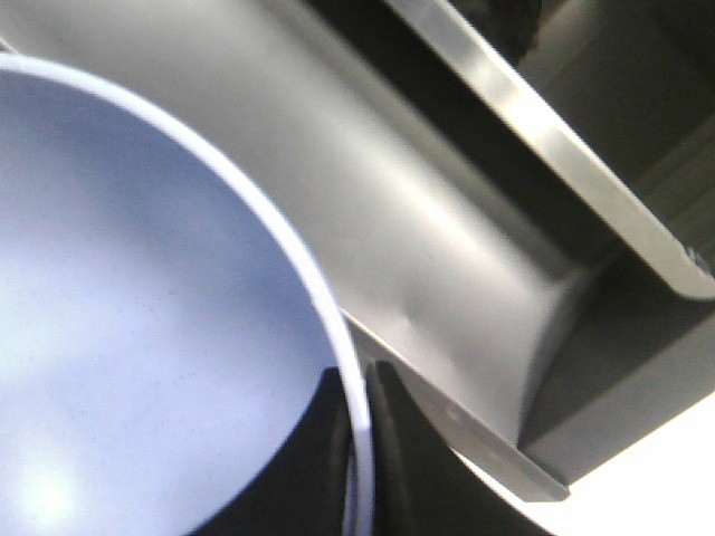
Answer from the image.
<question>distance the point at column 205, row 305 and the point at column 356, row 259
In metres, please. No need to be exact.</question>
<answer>Looks like 0.12 metres.</answer>
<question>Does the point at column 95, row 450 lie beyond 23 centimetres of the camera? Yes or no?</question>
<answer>No.</answer>
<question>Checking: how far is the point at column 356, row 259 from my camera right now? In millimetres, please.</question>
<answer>About 252 millimetres from the camera.</answer>
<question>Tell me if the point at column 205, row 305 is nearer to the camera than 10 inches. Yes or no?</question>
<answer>Yes.</answer>
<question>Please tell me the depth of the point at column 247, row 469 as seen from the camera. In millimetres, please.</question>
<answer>Its depth is about 140 millimetres.</answer>
